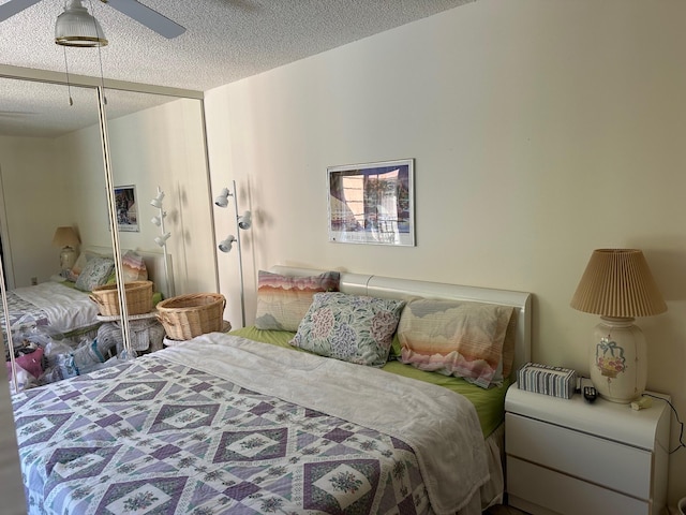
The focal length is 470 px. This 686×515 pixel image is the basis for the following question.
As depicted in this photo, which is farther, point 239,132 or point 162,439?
point 239,132

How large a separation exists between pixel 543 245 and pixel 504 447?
3.18ft

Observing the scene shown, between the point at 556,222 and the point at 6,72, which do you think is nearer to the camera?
the point at 556,222

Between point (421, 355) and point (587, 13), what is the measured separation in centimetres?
172

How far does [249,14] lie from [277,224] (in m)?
1.53

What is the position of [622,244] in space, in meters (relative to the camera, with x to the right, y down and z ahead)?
(1.21, -0.06, 2.03)

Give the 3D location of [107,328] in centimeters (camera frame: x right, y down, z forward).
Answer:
(-172, 52, 341)

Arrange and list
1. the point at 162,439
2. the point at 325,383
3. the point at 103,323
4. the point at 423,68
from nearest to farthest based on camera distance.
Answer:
the point at 162,439
the point at 325,383
the point at 423,68
the point at 103,323

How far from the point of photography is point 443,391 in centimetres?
204

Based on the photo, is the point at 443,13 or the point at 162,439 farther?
the point at 443,13

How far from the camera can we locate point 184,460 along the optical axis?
1.59 m

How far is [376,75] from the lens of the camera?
2768 mm

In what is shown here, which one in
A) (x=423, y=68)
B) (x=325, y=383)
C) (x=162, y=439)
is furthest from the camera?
(x=423, y=68)

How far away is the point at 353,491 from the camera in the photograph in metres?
1.43

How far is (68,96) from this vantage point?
10.3 ft

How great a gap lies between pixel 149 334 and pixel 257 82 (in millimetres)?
2087

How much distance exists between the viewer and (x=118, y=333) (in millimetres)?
3469

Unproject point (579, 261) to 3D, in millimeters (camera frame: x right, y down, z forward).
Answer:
(1090, 17, 2158)

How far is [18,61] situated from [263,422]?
8.62 feet

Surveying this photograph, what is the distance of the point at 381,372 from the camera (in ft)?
7.42

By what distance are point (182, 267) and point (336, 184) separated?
1.59 metres

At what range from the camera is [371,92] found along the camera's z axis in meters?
2.81

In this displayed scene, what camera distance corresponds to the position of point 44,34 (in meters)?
2.42
